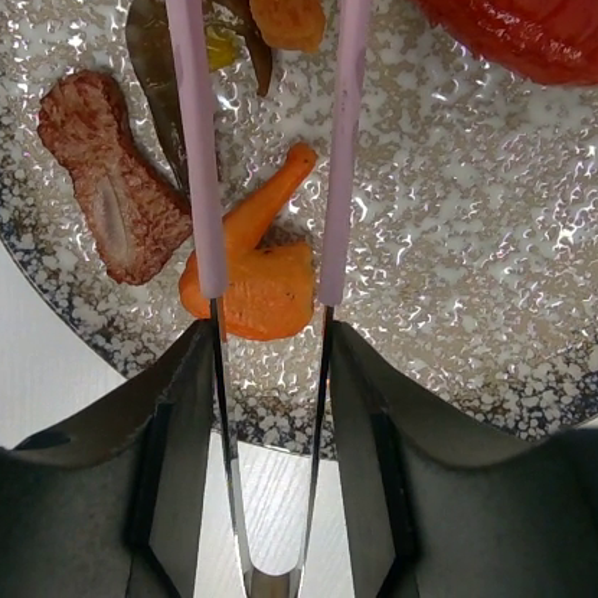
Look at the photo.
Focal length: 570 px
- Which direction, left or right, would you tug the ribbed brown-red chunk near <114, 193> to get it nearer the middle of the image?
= right
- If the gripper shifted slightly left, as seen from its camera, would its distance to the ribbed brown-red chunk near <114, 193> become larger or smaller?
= smaller
